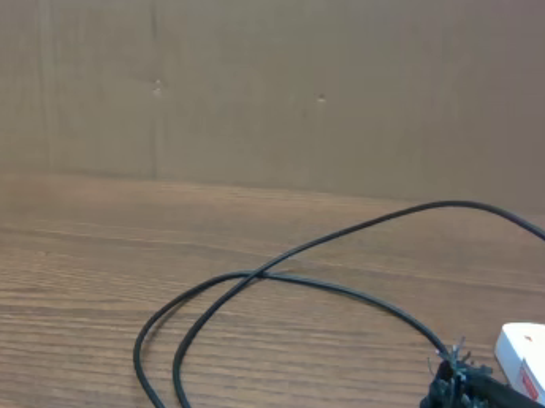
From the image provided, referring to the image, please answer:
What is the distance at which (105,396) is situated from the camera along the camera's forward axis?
32.5 cm

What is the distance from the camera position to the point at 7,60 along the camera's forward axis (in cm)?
59.9

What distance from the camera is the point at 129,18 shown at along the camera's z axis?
575mm

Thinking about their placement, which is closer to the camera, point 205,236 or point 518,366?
point 518,366

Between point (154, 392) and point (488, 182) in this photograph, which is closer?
point (154, 392)

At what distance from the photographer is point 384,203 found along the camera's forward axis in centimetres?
63.5

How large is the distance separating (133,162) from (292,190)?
0.205m

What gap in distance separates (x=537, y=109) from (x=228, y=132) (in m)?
0.333

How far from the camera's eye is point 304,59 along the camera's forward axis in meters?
0.587

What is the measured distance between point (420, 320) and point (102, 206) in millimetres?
348

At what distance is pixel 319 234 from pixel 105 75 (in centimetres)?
31.8

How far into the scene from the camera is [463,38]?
0.574m

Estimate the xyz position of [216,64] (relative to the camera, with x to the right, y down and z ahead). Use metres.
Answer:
(-0.066, -0.163, 0.593)

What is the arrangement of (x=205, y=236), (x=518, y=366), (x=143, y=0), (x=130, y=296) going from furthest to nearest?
(x=143, y=0)
(x=205, y=236)
(x=130, y=296)
(x=518, y=366)

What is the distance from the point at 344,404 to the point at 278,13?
0.407 metres

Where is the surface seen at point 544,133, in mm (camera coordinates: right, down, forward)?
(288, -77, 611)

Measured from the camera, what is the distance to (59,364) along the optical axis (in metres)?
0.344

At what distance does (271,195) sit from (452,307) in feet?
0.809

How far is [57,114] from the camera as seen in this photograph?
0.624m

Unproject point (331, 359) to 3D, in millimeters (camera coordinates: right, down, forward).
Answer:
(40, 111, 381)

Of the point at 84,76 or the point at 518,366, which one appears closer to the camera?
the point at 518,366

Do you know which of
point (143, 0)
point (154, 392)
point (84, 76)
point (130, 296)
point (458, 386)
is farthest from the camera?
point (84, 76)

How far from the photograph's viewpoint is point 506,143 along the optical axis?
0.616m
